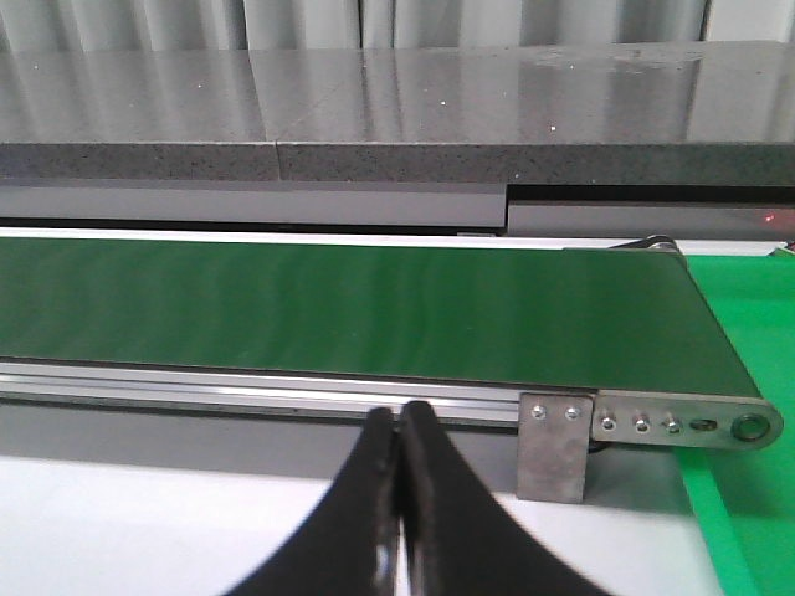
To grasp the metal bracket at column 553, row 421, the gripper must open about 33 mm.
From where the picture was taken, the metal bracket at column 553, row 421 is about 290 mm away.
